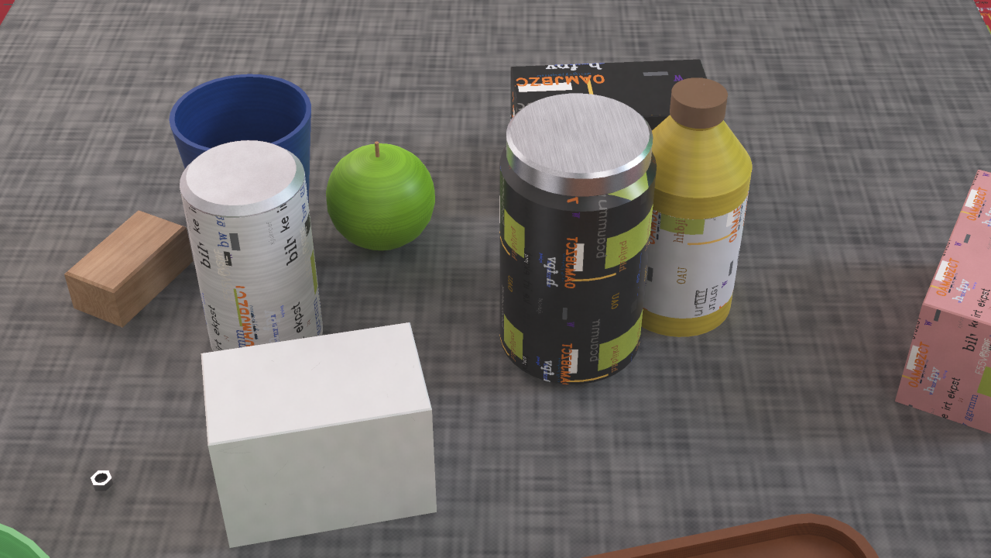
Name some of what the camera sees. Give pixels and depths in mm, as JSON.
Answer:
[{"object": "jar", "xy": [574, 236], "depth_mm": 678}, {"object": "can", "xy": [252, 244], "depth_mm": 696}]

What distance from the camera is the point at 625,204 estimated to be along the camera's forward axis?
2.207 feet

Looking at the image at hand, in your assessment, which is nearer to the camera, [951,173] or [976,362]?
[976,362]

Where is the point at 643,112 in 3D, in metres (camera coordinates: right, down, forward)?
(0.093, -0.104, 0.830)

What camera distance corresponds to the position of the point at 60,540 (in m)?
0.674

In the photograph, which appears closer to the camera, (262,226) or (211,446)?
(211,446)

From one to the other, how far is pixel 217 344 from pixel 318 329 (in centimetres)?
5.8

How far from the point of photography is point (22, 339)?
78.5 centimetres

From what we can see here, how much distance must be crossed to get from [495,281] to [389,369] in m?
0.181

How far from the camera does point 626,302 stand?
722mm

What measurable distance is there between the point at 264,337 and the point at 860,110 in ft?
1.577

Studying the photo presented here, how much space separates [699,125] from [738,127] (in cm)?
25.1

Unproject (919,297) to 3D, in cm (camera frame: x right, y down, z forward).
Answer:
(26.0, 1.1, 81.2)

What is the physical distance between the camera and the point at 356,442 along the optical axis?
0.639 m

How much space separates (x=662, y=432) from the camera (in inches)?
28.70

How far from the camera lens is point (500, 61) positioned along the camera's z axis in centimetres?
101.7

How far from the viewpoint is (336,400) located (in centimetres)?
64.0

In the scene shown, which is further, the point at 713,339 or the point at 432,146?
the point at 432,146
